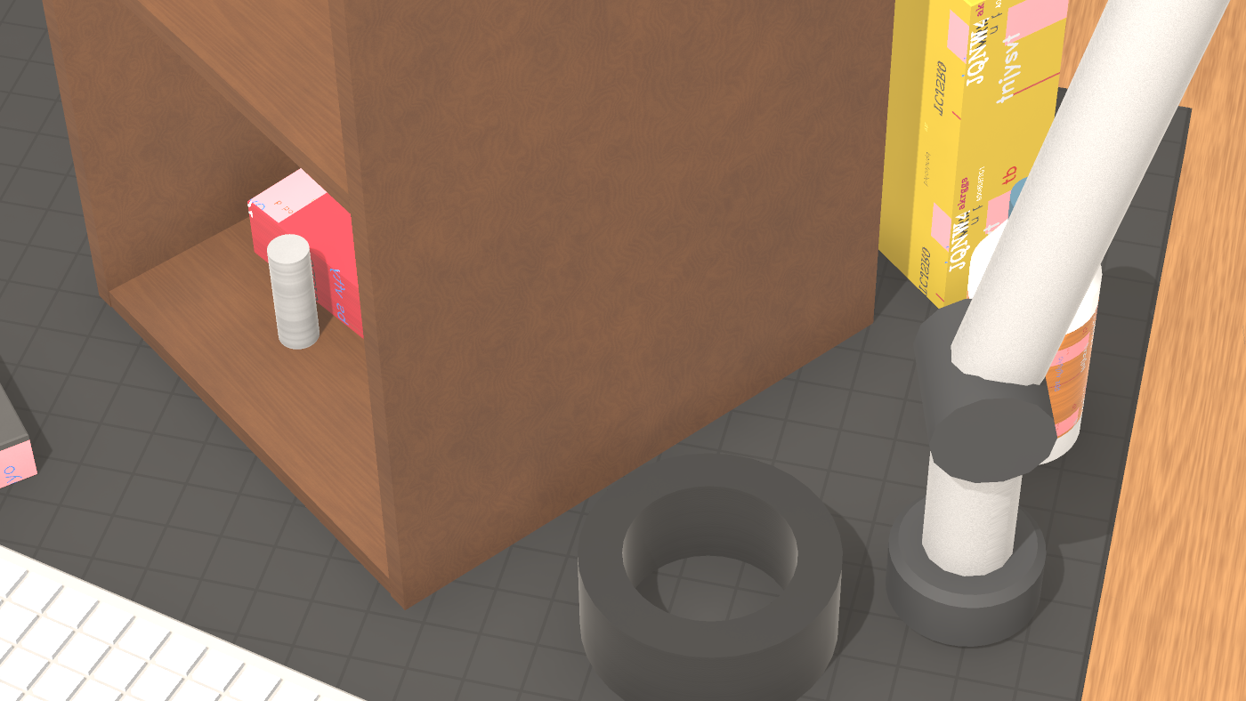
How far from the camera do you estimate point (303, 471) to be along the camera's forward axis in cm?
141.2

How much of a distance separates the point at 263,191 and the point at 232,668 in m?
0.269

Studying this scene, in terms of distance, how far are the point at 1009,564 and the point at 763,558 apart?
11.2 cm

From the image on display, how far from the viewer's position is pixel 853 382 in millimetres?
1461

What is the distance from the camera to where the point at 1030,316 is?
1.218 m

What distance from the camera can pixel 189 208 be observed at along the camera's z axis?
1.497 metres

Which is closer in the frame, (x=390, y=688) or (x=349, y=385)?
(x=390, y=688)

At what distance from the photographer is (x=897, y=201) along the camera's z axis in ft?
4.869

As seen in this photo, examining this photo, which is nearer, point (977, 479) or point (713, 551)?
point (977, 479)

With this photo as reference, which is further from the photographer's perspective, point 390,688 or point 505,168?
point 390,688

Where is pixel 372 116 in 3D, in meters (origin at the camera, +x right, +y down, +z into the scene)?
(-0.095, -0.088, 1.160)

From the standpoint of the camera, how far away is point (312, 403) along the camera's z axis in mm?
1441

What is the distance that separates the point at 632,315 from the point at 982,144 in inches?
7.65

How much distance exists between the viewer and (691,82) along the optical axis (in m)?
1.279

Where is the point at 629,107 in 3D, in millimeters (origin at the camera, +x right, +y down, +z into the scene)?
(3, -100, 1261)

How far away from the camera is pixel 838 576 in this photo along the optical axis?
1.317 meters

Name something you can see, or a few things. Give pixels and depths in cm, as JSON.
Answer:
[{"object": "cylinder", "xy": [293, 291], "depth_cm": 143.7}]

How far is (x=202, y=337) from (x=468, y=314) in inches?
9.56
